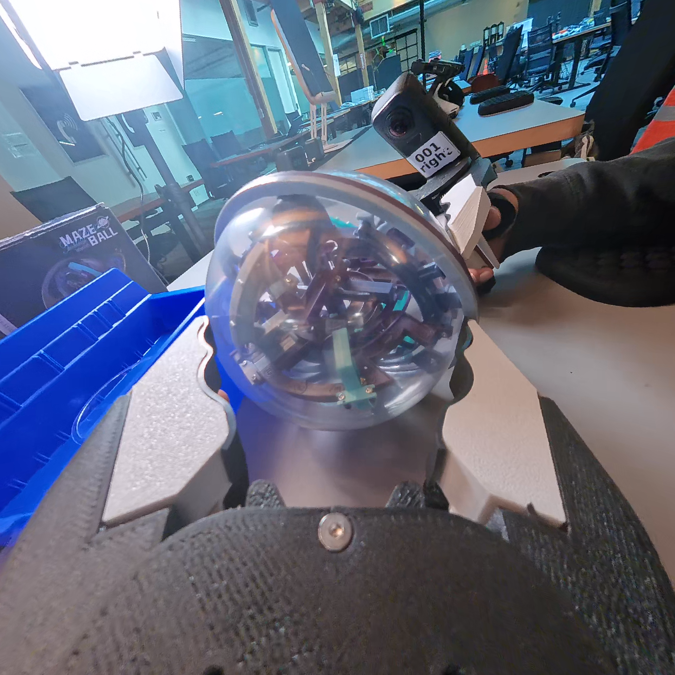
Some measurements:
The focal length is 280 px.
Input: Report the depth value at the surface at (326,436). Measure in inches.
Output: approximately 8.5 in
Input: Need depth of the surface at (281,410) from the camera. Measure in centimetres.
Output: approximately 15.0 cm
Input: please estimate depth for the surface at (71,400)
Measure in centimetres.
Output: approximately 29.1 cm
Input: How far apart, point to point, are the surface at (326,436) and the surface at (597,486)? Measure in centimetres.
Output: approximately 17.2 cm
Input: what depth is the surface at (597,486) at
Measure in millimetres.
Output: approximately 61 mm
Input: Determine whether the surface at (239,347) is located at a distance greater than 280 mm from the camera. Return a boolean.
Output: false
